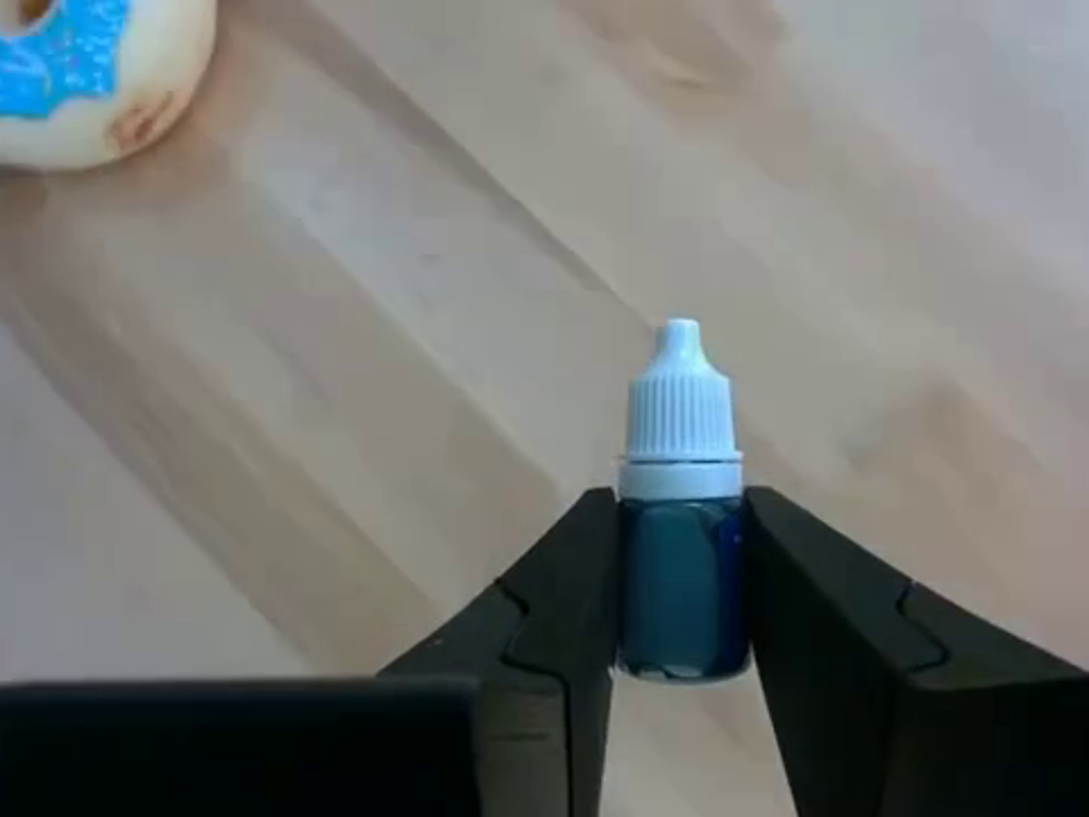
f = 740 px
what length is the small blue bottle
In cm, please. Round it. Approximately 5 cm.
